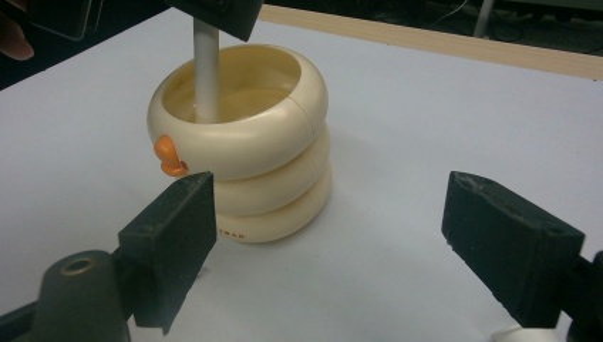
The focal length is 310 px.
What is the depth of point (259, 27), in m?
0.437
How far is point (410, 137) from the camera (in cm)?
25.7
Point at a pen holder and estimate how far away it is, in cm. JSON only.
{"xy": [260, 148], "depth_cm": 14.5}
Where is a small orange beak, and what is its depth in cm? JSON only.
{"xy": [174, 167], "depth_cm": 15.1}
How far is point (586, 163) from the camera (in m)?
0.218
